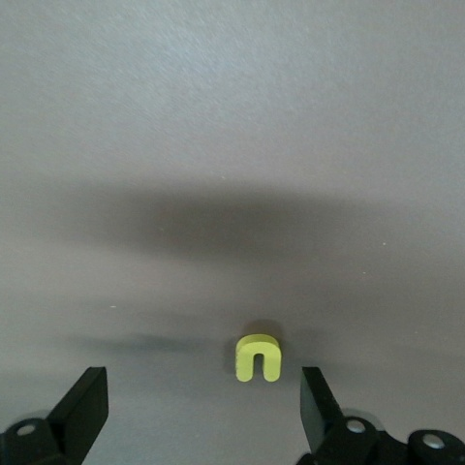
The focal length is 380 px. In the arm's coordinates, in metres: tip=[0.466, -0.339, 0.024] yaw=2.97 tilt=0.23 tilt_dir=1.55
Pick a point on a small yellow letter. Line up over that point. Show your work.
Small yellow letter: pixel (254, 344)
Spot straight below the gripper: (205, 335)
Error right in the image ≈ 0.025 m
Error up in the image ≈ -0.003 m
Image right, in the arm's axes = (cos(yaw), sin(yaw)) = (cos(2.97), sin(2.97)) = (-0.985, 0.171)
Image up, in the arm's axes = (-sin(yaw), cos(yaw)) = (-0.171, -0.985)
Move = error right × image right + error up × image up = 0.025 × (-0.985, 0.171) + (-0.003) × (-0.171, -0.985) = (-0.024, 0.007) m
Target = tip + move = (0.466, -0.339) + (-0.024, 0.007) = (0.442, -0.332) m
Length of the move = √((-0.024)² + 0.007²) = 0.025 m
Lined up before moving (within 0.02 m)? 0.025 ≥ 0.02, so no
